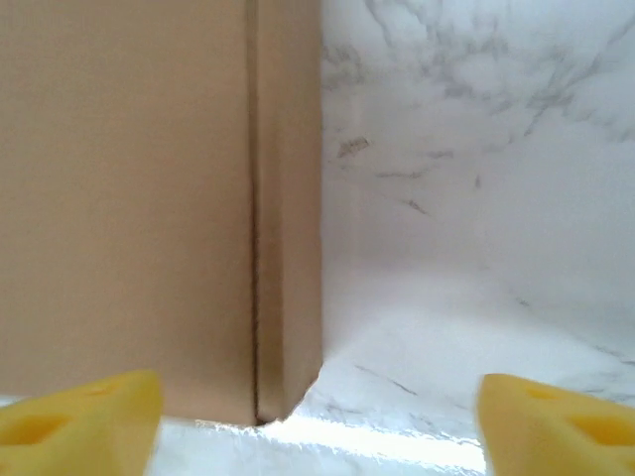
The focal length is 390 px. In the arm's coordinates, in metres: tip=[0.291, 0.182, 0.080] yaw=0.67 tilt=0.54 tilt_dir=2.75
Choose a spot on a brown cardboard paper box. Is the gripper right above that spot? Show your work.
Brown cardboard paper box: at (162, 131)
Where the gripper would land: (366, 338)
Gap right in the picture ≈ -0.054 m
Gap up in the picture ≈ 0.071 m
Picture right, in the arm's axes = (cos(yaw), sin(yaw)) = (cos(0.67), sin(0.67)) = (0.784, 0.621)
Picture up, in the arm's axes = (-sin(yaw), cos(yaw)) = (-0.621, 0.784)
Move = gap right × picture right + gap up × picture up = -0.054 × (0.784, 0.621) + 0.071 × (-0.621, 0.784) = (-0.086, 0.022) m
New position = tip + move = (0.291, 0.182) + (-0.086, 0.022) = (0.205, 0.204) m
Length of the move = √((-0.086)² + 0.022²) = 0.089 m
Lined up (within 0.02 m)? 0.089 ≥ 0.02, so no
